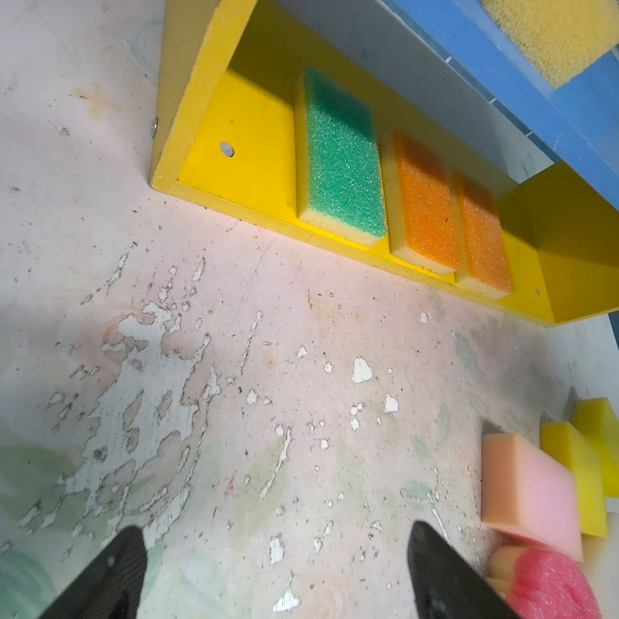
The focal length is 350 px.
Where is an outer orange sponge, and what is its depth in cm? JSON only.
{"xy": [425, 230], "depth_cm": 28.7}
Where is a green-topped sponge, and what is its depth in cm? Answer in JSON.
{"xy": [339, 181], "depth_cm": 24.3}
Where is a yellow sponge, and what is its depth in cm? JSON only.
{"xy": [566, 445], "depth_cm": 34.7}
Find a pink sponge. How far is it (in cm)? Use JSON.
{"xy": [535, 576], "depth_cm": 25.4}
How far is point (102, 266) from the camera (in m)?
0.18
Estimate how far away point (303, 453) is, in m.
0.21
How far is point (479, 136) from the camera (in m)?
0.49
